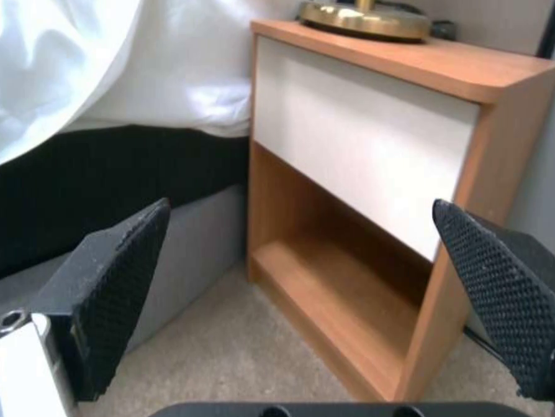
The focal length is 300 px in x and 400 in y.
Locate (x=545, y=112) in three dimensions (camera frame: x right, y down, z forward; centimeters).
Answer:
(40.6, -10.9, 45.2)

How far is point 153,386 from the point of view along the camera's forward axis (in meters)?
0.517

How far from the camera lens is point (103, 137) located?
1.356ft

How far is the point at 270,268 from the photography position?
63.9 cm

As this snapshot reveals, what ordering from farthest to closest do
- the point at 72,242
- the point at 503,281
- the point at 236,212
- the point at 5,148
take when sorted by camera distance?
the point at 236,212
the point at 72,242
the point at 5,148
the point at 503,281

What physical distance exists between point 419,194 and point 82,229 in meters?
0.473

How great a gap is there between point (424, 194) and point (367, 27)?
217mm

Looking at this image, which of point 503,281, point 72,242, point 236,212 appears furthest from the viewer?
point 236,212

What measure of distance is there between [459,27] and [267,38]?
0.337m

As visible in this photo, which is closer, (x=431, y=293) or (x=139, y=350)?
(x=431, y=293)

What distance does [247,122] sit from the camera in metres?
0.551

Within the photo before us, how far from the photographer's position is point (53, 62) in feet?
0.981

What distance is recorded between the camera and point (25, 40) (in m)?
0.283

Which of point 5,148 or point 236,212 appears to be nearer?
point 5,148

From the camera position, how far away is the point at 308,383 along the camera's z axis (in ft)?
1.794

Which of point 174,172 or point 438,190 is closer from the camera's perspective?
point 438,190

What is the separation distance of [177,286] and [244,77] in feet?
1.064

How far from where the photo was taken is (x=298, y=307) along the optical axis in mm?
584

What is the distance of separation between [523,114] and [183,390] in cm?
58.0

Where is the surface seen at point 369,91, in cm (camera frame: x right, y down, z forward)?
(11.3, -10.8, 36.8)

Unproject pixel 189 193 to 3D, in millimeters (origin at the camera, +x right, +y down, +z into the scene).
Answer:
(-163, -21, 557)

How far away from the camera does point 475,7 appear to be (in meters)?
0.496

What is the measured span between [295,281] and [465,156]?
0.387 m
